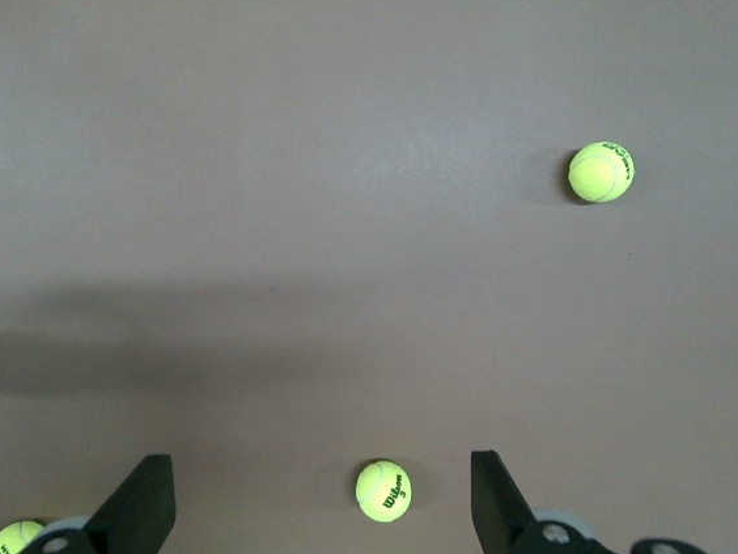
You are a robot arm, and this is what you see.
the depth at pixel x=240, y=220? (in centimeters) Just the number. 60.1
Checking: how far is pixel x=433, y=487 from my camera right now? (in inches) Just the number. 26.0
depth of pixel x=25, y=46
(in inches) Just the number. 22.1
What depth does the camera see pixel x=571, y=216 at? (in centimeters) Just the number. 61.7
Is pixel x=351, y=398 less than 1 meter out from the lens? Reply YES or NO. YES
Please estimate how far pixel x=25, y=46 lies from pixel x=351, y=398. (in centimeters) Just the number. 56.1
